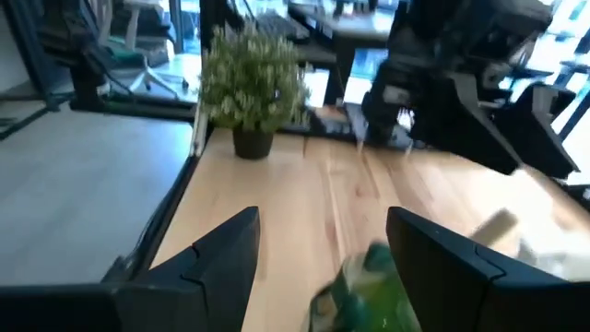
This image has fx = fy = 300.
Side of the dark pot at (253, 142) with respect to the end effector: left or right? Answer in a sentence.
It's left for the dark pot at (253, 142).

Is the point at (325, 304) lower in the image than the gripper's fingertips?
Yes.

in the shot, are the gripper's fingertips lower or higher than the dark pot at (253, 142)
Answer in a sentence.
The gripper's fingertips are lower in the shot.

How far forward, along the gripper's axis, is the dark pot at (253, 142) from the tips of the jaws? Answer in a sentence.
I'd say 40.0 cm.

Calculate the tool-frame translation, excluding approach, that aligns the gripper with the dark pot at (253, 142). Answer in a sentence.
Move 9.4 cm to the left and 8.6 cm down.

